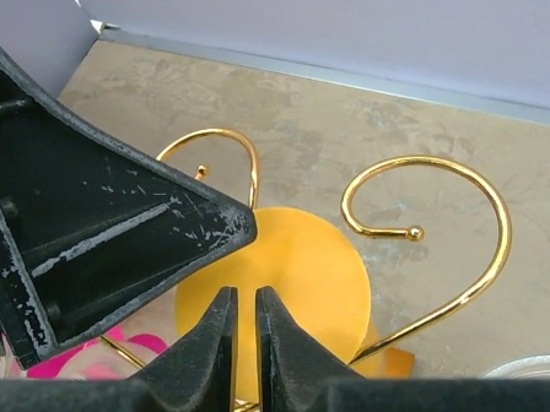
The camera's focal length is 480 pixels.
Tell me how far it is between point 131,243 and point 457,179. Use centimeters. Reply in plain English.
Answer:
About 46.2 cm apart.
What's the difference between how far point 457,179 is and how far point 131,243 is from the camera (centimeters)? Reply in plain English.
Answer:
39.2 cm more distance.
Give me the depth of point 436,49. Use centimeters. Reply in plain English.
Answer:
Maybe 56.8 cm.
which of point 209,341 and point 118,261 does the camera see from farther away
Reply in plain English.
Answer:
Point 118,261 is the more distant one.
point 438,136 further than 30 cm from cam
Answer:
Yes.
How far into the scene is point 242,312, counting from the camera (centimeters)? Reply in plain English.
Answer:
It's roughly 17.7 cm from the lens.
